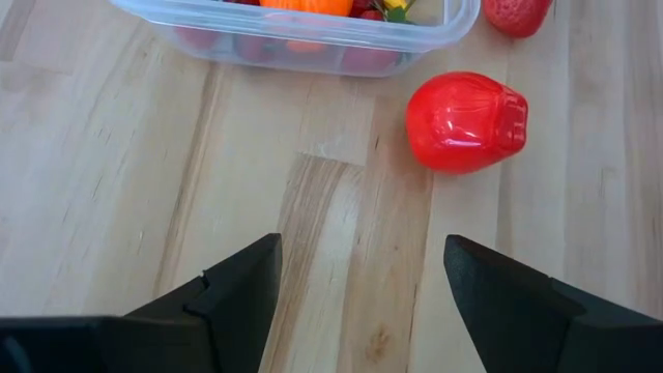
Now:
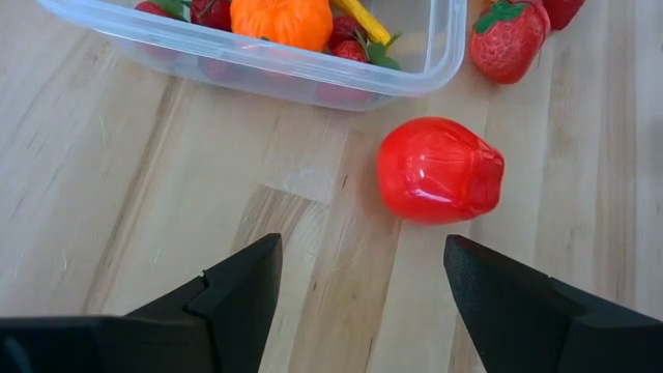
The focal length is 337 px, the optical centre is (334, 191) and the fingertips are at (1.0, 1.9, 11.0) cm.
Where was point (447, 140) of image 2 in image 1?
[470, 88]
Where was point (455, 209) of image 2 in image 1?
[485, 152]
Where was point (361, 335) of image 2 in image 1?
[405, 282]
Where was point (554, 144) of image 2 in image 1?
[577, 91]
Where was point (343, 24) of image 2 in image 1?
out of view
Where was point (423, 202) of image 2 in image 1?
[453, 150]
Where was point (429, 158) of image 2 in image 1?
[455, 108]
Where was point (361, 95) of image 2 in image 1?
[385, 57]
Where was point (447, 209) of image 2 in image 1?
[477, 153]
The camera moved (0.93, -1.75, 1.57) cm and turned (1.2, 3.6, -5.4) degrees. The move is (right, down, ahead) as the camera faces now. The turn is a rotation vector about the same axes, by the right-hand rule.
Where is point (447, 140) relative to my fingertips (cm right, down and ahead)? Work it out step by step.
In image 1: (470, 88)
Lens distortion: small
Corrected for the turn = (470, 88) rotated by (-1.2, -3.6, 5.4) degrees = (454, 110)
Shift in y = 110 - 140 = -30 px
Pixels from centre = 110 - 191 = -81 px
Depth = (focal length × move down - pixels from centre × move ahead) / shift = (337 × (-1.75) - (-81) × 1.57) / (-30) = (-589.75 - (-127.17)) / (-30) = -462.58 / (-30) = 15.4 cm
Right of the camera = (x - centre x) × depth / focal length = (447 - 334) × 15.4 / 337 = 5.2 cm
Down from the camera = (y - centre y) × depth / focal length = (140 - 191) × 15.4 / 337 = -2.3 cm
From the fingertips = (right, down, depth) - fingertips = (5.2, -2.3, 15.4) - (1.0, 1.9, 11.0) = (4.2, -4.2, 4.4) cm
Is that point where the fingertips would close? no
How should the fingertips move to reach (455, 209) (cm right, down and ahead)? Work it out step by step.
In image 1: (485, 152)
Lens distortion: small
Corrected for the turn = (485, 152) rotated by (-1.2, -3.6, 5.4) degrees = (463, 173)
Shift in y = 173 - 209 = -36 px
Pixels from centre = 173 - 191 = -18 px
Depth = (focal length × move down - pixels from centre × move ahead) / shift = (337 × (-1.75) - (-18) × 1.57) / (-36) = (-589.75 - (-28.26)) / (-36) = -561.49 / (-36) = 15.6 cm
Right of the camera = (x - centre x) × depth / focal length = (455 - 334) × 15.6 / 337 = 5.6 cm
Down from the camera = (y - centre y) × depth / focal length = (209 - 191) × 15.6 / 337 = 0.8 cm
From the fingertips = (right, down, depth) - fingertips = (5.6, 0.8, 15.6) - (1.0, 1.9, 11.0) = (4.6, -1.1, 4.6) cm
Is that point where the fingertips would close? no
